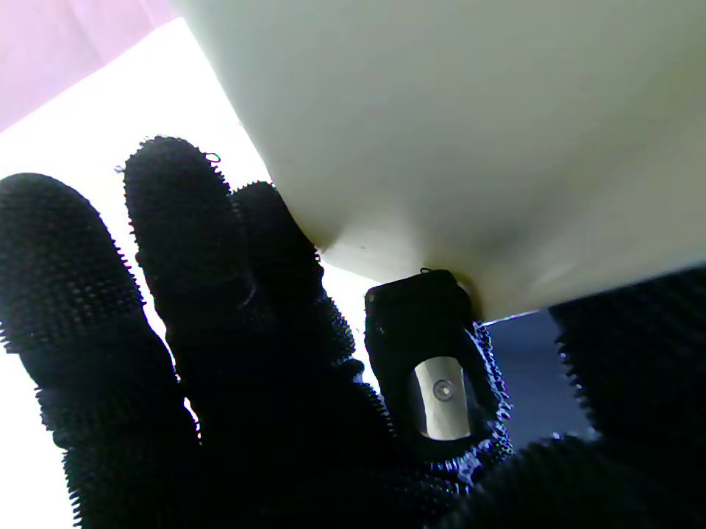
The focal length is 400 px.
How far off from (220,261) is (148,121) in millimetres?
609

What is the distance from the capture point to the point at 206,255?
0.275ft

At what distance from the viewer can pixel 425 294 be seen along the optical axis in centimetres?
8.1

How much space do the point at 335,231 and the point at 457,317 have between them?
0.04m

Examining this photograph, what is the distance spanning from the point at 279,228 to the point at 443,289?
0.04m

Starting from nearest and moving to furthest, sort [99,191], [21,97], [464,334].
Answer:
[464,334] → [21,97] → [99,191]

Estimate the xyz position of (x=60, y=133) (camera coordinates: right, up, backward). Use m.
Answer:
(-0.366, 0.165, -0.522)

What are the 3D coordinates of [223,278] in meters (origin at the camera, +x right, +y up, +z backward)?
(-0.027, -0.003, -0.086)

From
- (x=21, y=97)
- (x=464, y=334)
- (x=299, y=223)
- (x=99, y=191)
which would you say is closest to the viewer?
(x=464, y=334)

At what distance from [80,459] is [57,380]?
0.02 metres

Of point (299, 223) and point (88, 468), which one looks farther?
point (299, 223)

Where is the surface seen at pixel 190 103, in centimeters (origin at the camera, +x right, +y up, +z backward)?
(-24.7, 24.8, -63.1)

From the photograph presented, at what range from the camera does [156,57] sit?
582 mm

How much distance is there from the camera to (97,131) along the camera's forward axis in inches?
21.67

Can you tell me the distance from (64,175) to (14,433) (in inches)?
12.74

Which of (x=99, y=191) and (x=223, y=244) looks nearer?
(x=223, y=244)

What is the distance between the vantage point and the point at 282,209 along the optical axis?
9.7cm

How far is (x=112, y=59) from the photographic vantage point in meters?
0.55

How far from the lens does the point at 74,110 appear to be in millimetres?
527

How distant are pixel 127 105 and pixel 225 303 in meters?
0.60

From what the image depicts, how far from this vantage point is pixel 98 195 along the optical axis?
566mm

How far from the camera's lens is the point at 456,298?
0.263 ft

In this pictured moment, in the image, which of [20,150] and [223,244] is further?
[20,150]
